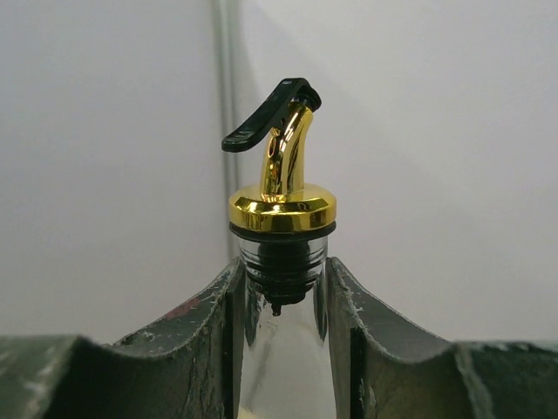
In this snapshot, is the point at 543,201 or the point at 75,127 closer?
the point at 543,201

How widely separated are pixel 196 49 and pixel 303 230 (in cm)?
70.3

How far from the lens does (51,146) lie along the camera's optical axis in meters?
0.556

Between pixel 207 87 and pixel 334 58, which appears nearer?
pixel 334 58

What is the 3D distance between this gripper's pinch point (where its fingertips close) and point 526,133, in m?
0.485

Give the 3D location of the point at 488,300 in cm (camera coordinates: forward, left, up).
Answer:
(54.1, -31.2, -13.6)

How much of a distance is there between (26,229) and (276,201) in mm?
572

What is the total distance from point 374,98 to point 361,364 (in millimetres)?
636

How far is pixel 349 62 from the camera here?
0.638m

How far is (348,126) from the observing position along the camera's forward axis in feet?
2.144

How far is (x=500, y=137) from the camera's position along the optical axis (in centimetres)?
50.5

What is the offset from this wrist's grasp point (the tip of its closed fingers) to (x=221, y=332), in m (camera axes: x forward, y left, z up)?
(-0.071, 0.016, -0.004)

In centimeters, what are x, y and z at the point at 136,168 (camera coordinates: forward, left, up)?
(65.8, 24.3, 7.1)

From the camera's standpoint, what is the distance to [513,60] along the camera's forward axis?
485 millimetres

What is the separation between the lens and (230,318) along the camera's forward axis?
0.087 meters

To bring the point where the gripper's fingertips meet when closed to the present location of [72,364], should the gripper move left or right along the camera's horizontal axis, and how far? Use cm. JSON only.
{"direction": "left", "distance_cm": 2.2}

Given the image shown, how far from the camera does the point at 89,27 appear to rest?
1.888 ft

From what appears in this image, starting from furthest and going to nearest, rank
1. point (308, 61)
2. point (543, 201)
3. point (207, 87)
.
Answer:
point (207, 87)
point (308, 61)
point (543, 201)

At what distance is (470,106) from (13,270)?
0.691m

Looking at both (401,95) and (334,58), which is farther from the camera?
(334,58)

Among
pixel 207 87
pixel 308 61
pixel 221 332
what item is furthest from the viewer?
pixel 207 87

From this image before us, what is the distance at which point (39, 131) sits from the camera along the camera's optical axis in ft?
1.786

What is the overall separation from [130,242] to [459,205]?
21.54 inches

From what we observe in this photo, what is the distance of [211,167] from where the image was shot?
30.56 inches

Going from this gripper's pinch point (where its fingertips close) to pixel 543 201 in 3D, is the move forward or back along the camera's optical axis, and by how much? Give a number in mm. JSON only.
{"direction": "forward", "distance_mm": 331}

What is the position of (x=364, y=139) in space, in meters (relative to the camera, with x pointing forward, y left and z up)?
(0.639, -0.146, 0.120)

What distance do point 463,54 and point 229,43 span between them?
47.1cm
